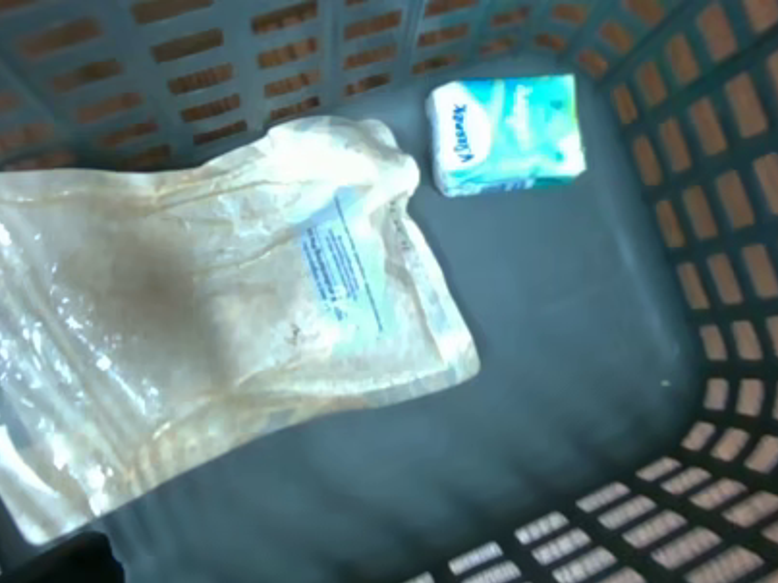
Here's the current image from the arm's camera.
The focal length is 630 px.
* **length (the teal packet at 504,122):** 7.5 centimeters
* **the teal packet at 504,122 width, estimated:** 5.3 centimeters
